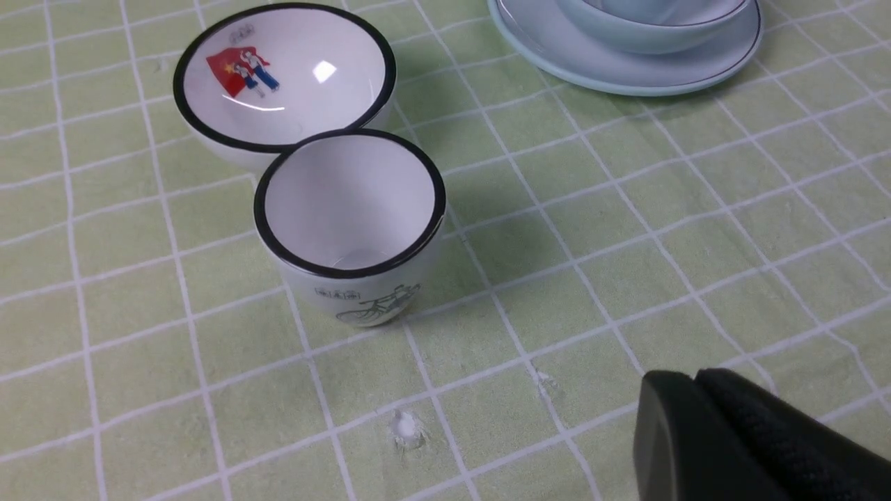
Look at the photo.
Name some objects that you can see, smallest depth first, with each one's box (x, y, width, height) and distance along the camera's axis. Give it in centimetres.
1. white bowl: [254, 129, 192, 197], 29.1 cm
2. white bowl: [173, 3, 224, 170], 36.6 cm
3. light blue bowl: [556, 0, 196, 55], 36.8 cm
4. light blue plate: [487, 0, 277, 97], 41.0 cm

